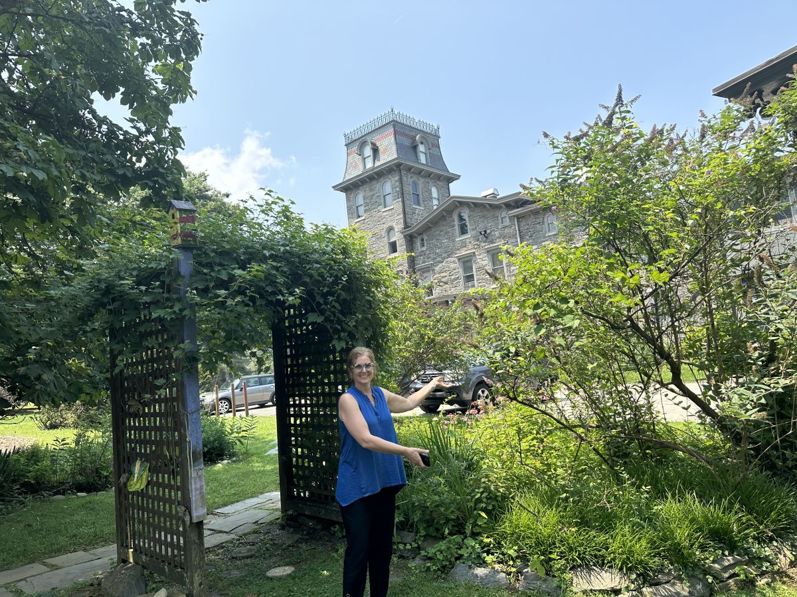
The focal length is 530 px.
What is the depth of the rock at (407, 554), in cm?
407.0
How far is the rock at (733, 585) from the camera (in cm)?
323.0
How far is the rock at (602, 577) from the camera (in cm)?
325.6
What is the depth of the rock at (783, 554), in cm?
343.6
